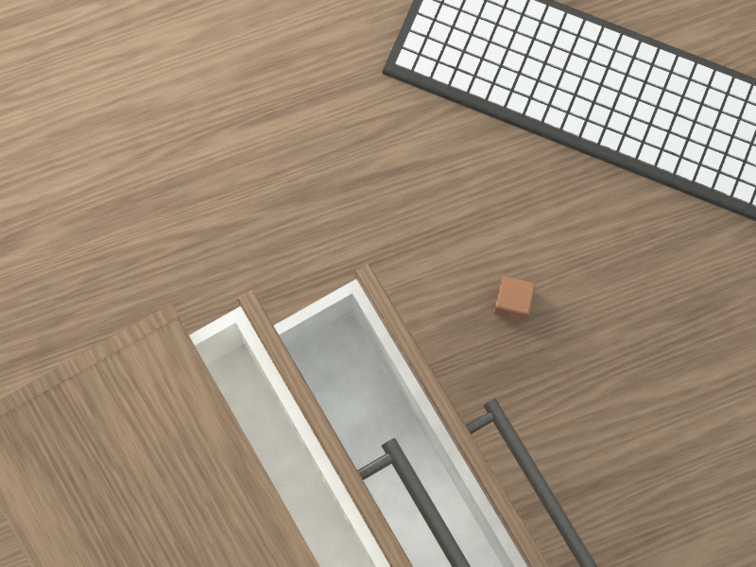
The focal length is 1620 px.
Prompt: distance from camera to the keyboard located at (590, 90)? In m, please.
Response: 1.54 metres

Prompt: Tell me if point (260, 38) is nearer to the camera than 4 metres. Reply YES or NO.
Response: YES

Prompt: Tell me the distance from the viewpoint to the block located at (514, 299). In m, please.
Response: 1.48 metres

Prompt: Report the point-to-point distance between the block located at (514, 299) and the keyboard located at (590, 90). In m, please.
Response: 0.22 metres

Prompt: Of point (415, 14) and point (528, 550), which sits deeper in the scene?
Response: point (415, 14)

